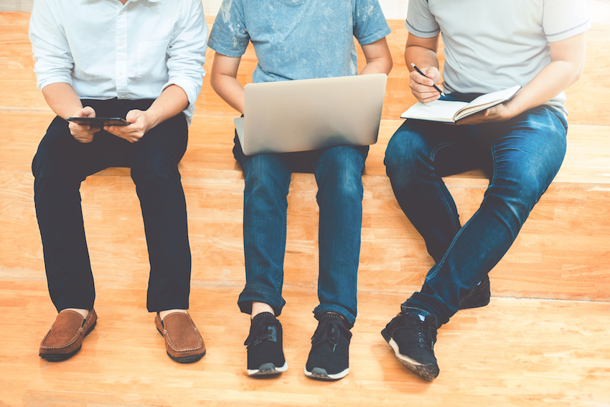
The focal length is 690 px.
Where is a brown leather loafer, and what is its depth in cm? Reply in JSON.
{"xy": [67, 335], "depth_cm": 176.9}
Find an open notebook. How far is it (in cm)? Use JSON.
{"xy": [456, 106], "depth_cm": 188.0}
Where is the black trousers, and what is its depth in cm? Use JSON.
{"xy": [151, 192], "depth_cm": 179.9}
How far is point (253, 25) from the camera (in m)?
1.99
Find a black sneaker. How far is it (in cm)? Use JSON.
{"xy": [414, 342], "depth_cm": 169.1}
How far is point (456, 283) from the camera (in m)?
1.74
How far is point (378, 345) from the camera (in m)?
1.83
